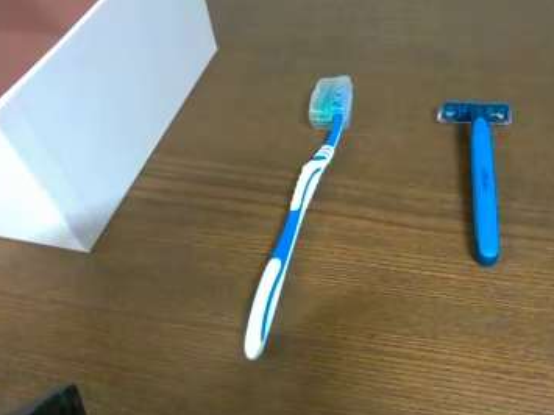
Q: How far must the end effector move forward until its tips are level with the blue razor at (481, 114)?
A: 23.6 cm.
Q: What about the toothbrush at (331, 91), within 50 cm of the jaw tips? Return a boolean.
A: True
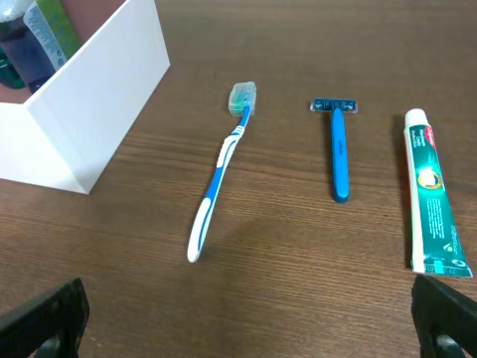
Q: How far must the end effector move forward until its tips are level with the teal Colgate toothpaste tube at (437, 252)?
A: 9.8 cm.
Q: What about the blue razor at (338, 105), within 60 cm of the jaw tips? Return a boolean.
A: True
